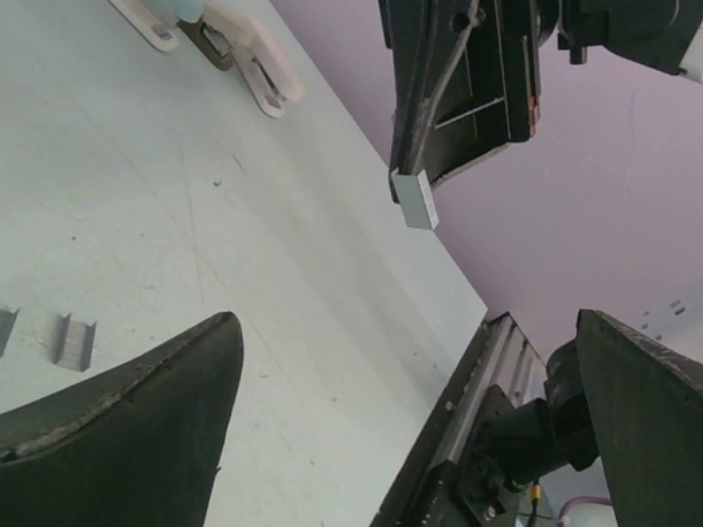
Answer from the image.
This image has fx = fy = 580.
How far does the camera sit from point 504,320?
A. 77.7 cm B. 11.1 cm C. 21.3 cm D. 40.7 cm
A

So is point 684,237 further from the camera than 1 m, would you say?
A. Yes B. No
B

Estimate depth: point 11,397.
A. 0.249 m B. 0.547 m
A

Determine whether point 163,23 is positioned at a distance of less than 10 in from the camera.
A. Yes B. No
B

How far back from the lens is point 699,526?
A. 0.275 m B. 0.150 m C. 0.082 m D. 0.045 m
C

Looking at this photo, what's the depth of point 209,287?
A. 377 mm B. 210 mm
A

